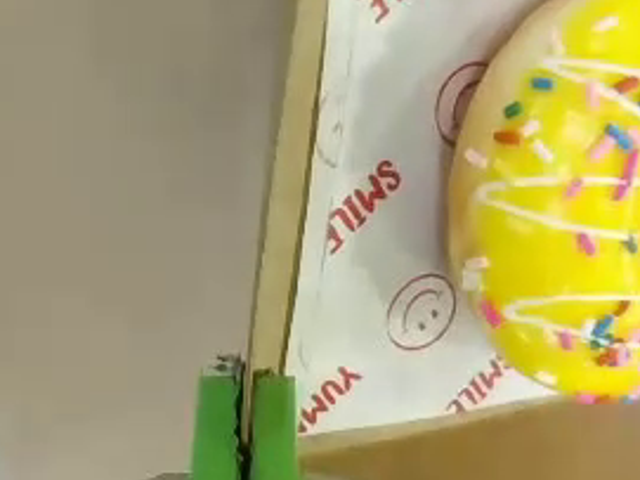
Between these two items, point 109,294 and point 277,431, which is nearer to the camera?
point 277,431

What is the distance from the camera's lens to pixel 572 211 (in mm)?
154

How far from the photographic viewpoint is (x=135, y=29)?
41.9 centimetres

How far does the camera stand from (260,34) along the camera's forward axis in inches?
16.84

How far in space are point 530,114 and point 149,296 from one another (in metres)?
0.365

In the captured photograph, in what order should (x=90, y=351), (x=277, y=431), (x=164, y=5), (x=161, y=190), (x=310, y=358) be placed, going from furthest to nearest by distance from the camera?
1. (x=90, y=351)
2. (x=161, y=190)
3. (x=164, y=5)
4. (x=310, y=358)
5. (x=277, y=431)

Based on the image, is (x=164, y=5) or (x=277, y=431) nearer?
(x=277, y=431)

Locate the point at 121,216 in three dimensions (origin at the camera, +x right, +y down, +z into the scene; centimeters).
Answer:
(-10.9, -1.3, 46.2)

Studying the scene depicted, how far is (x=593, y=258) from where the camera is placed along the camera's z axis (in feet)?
0.515

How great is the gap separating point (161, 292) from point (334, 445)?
0.996 feet

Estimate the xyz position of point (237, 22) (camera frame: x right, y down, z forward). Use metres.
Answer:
(-0.041, -0.111, 0.423)

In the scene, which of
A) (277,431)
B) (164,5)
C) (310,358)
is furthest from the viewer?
(164,5)

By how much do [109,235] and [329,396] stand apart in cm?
30.1

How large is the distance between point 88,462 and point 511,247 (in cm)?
44.2

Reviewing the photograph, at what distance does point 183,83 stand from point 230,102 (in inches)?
1.05

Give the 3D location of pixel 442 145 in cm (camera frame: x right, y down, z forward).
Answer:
(2.6, -1.9, 17.5)

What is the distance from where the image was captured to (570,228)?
0.155 meters

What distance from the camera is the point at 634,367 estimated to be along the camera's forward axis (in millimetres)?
171

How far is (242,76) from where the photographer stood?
43.6cm

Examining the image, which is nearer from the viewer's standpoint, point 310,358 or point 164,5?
point 310,358

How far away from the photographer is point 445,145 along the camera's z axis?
0.175 m

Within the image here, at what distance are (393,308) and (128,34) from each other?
284mm

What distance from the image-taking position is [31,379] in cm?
50.2
